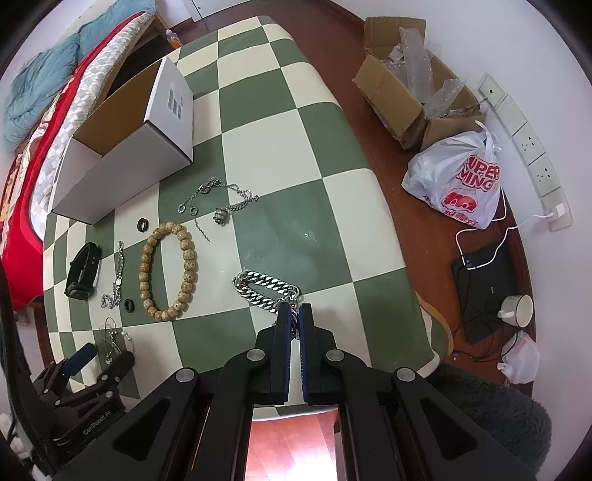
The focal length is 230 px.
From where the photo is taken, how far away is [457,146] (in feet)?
1.350

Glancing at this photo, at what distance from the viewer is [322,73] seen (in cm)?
71.3

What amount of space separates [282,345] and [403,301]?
10.2 centimetres

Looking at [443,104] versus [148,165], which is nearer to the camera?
[148,165]

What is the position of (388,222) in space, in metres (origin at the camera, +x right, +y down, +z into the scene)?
(0.068, -0.021, 0.154)

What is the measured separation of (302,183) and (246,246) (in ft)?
0.208

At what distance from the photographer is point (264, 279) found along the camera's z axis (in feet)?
0.526

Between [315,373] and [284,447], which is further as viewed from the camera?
[284,447]

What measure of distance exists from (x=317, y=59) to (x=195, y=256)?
3.418ft

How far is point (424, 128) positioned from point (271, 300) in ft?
1.891

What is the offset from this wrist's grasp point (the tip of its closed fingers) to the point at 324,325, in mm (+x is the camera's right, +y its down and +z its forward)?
(20, 13, 20)

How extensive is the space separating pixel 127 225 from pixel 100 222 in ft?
0.210

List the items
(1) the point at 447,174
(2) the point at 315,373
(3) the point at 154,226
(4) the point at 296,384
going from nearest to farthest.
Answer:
(2) the point at 315,373 < (4) the point at 296,384 < (3) the point at 154,226 < (1) the point at 447,174

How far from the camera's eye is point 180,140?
167 millimetres

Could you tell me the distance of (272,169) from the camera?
0.570 feet

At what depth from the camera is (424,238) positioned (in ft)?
1.813

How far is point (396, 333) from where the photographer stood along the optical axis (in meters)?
0.140

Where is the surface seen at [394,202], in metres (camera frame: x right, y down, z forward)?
(0.278, -0.136, 0.582)

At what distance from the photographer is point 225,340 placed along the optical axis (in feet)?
0.518

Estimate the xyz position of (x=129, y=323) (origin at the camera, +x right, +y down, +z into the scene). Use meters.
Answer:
(-0.164, 0.071, 0.176)

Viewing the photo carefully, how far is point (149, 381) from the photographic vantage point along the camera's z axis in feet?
0.534

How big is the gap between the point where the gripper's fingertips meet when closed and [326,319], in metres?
0.030

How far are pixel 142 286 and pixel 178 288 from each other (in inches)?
1.55

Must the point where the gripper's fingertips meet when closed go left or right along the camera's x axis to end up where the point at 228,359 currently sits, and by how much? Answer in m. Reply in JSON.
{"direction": "left", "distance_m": 0.052}

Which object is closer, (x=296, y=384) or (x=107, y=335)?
(x=296, y=384)

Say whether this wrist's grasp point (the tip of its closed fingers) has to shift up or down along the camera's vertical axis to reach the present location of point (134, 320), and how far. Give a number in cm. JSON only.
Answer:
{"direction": "down", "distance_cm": 3.0}

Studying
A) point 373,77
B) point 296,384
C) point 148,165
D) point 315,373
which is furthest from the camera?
point 373,77
